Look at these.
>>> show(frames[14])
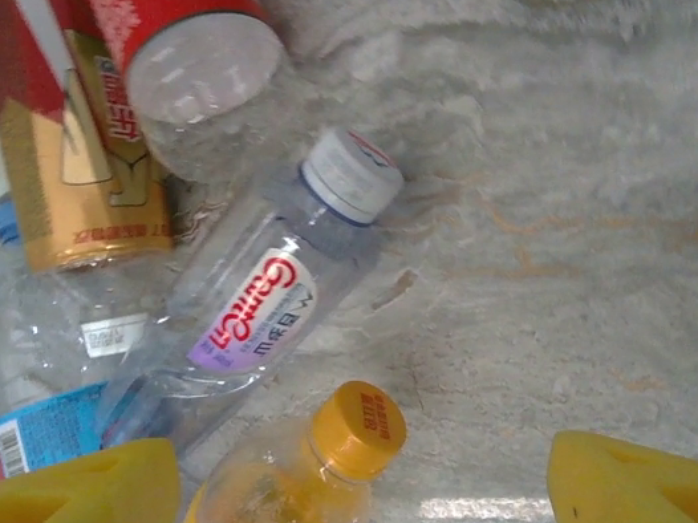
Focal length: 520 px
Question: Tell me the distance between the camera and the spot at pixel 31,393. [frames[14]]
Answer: 24.7 centimetres

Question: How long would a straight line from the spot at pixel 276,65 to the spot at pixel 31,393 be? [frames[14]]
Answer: 19.1 centimetres

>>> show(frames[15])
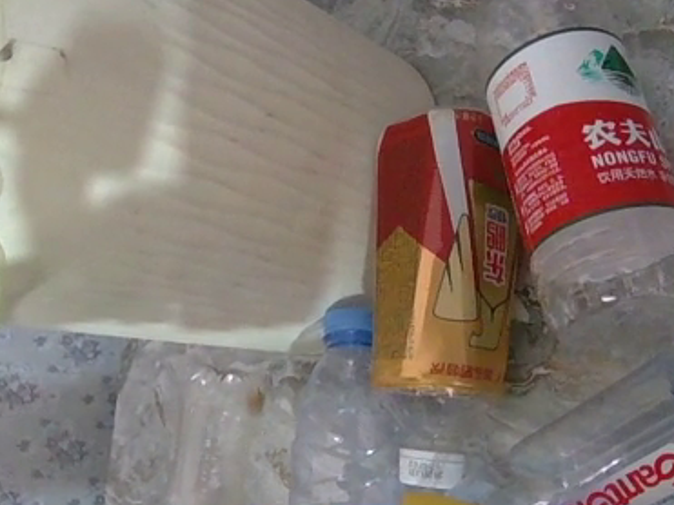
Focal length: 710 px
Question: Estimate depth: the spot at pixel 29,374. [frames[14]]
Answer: 25.1 centimetres

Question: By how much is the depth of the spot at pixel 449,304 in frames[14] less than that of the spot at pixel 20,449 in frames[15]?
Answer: 54.5 centimetres

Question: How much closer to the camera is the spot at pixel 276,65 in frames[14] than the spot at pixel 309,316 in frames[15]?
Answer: 21.6 centimetres

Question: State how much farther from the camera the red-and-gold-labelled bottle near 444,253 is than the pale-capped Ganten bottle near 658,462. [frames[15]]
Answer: 9.3 centimetres

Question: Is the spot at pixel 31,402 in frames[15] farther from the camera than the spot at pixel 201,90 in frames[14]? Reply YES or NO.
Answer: YES

